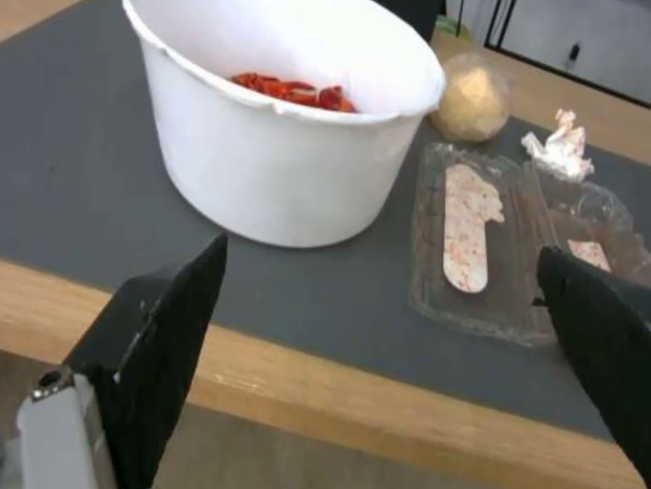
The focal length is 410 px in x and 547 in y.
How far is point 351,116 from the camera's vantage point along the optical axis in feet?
0.746

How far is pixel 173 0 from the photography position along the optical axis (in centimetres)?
33.2

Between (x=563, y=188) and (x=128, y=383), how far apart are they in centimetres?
47.7

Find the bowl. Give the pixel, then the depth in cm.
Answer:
(275, 136), 23.1 cm

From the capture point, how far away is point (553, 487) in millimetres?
226

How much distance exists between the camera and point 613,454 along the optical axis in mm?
237

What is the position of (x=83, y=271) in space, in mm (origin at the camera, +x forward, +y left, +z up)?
(245, 141, -12)

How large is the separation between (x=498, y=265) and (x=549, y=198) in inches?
5.71

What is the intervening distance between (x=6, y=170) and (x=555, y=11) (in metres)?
3.536

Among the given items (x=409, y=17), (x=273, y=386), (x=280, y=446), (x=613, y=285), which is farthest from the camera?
(x=280, y=446)

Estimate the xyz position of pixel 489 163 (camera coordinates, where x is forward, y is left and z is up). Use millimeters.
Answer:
(413, -170, 62)

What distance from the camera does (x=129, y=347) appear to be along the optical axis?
0.079 m

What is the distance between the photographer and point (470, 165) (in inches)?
16.01

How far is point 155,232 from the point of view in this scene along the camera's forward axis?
0.277 meters

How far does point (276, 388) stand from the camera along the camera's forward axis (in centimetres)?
22.5

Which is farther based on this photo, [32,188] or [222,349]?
[32,188]

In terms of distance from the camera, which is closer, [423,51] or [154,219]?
[154,219]

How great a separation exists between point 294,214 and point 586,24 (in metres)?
3.584
